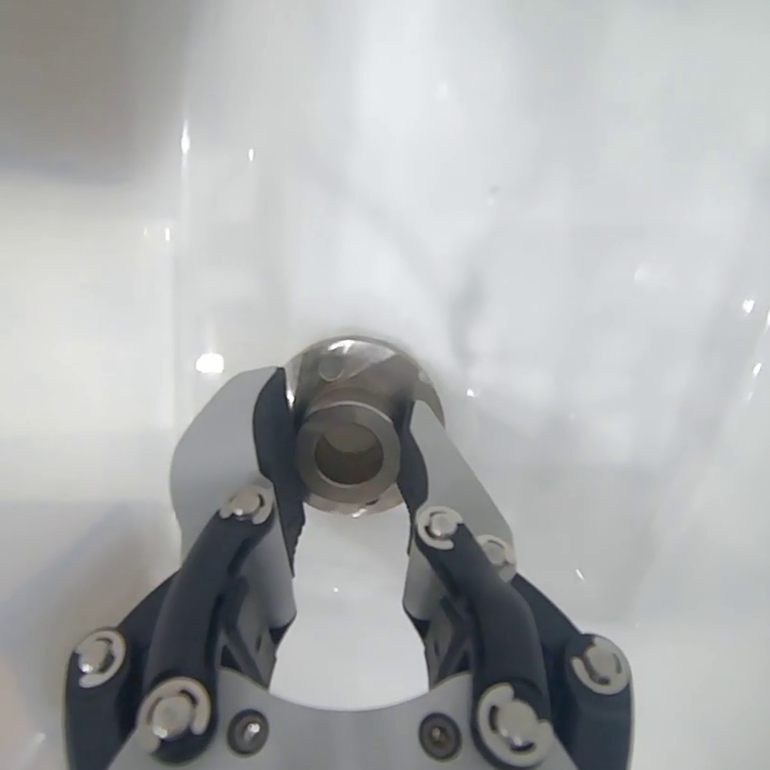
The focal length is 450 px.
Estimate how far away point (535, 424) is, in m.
0.133
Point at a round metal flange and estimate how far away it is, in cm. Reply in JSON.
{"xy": [351, 385], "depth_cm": 12.3}
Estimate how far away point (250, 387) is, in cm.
11.8
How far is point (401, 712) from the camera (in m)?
0.062
